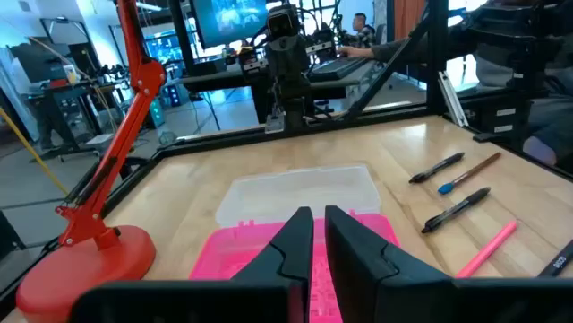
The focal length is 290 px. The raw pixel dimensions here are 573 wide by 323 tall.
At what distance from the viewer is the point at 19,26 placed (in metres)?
3.662

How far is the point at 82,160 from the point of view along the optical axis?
3663 millimetres

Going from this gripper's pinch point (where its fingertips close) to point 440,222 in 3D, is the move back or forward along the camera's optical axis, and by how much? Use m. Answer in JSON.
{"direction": "forward", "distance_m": 0.244}

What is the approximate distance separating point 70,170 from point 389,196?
13.271 ft

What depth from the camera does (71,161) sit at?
3706mm

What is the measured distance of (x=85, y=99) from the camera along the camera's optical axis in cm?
379.6

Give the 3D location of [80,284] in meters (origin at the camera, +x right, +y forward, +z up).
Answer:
(-0.234, 0.322, -0.134)

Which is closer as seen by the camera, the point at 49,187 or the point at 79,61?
the point at 49,187

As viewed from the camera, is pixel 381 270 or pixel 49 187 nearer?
pixel 381 270

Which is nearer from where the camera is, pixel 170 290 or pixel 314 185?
pixel 170 290

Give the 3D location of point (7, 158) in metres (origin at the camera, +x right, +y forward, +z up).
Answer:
(-4.234, 4.325, 0.099)

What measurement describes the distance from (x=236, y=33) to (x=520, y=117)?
3.532 ft

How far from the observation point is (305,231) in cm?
8.2

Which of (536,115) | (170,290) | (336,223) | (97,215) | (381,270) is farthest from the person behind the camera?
(536,115)

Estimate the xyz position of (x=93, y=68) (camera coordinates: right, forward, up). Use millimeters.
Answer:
(-2642, 3884, 1301)

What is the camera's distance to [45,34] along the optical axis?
3.794 metres

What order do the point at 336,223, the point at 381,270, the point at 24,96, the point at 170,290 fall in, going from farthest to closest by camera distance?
the point at 24,96 > the point at 336,223 > the point at 381,270 > the point at 170,290

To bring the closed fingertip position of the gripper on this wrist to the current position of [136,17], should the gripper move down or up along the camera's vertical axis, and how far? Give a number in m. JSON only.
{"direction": "up", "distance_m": 0.211}

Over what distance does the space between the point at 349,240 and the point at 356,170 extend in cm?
44.7

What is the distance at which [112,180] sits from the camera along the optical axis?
14.90 inches

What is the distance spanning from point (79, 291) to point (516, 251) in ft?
1.544

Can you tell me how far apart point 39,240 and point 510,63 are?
9.859ft

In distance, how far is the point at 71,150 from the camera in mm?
3892

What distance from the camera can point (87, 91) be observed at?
12.279 ft

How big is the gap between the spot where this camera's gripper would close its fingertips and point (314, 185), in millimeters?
390

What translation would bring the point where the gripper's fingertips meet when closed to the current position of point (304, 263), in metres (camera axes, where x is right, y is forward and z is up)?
(-0.007, -0.044, -0.003)

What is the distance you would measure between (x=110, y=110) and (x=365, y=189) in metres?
4.495
